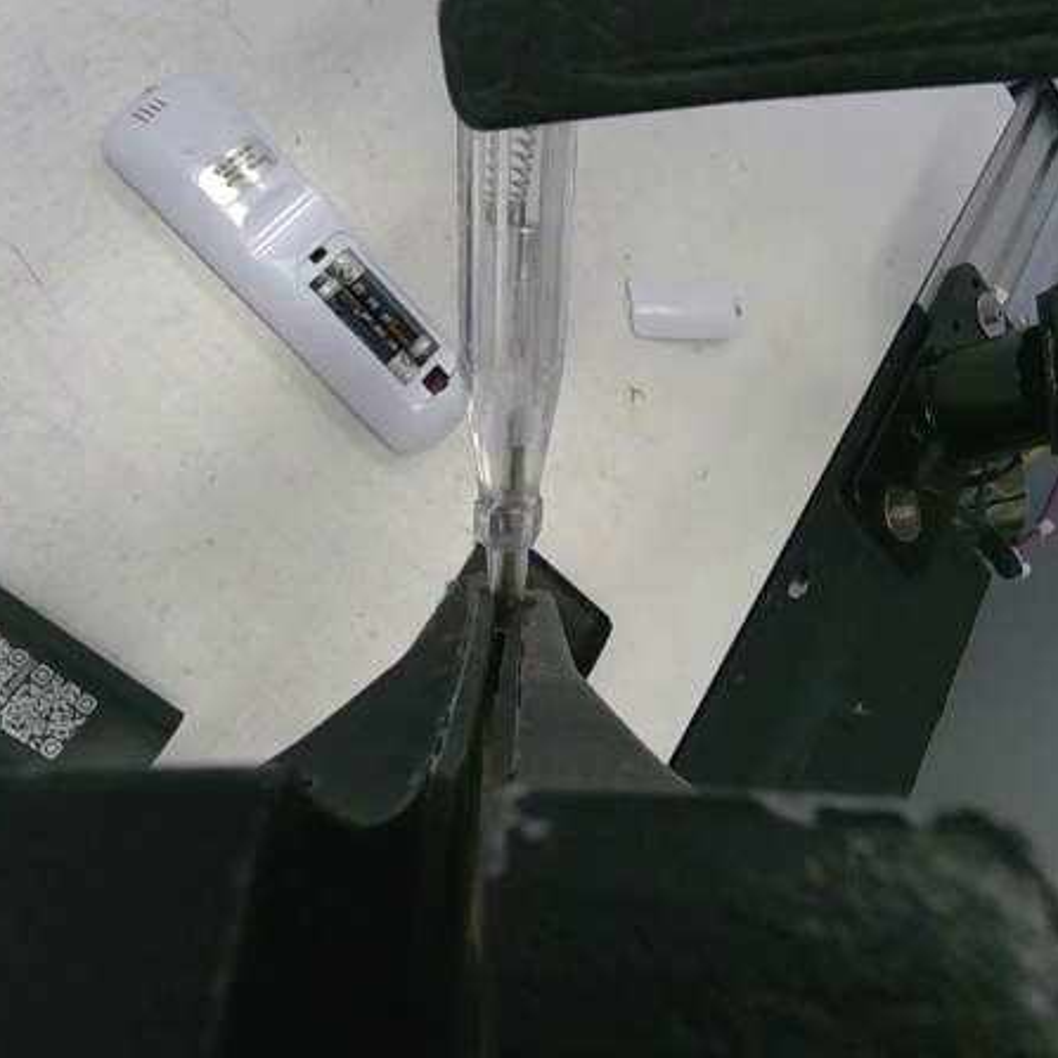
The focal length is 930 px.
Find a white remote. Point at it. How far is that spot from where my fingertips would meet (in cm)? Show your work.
Where the fingertips would meet: at (503, 608), depth: about 14.9 cm
White remote: at (185, 145), depth: about 28.2 cm
Ahead = object depth - fingertip depth = 28.2 - 14.9 = 13.3 cm
Right of the fingertips: about -10.1 cm
Down from the fingertips: about -12.5 cm
Distance = sqrt(ahead^2 + right^2 + down^2) = sqrt(13.3^2 + (-10.1)^2 + (-12.5)^2) = 20.9 cm
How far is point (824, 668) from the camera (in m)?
0.435
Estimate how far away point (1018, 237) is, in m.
0.603
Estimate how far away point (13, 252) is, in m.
0.269
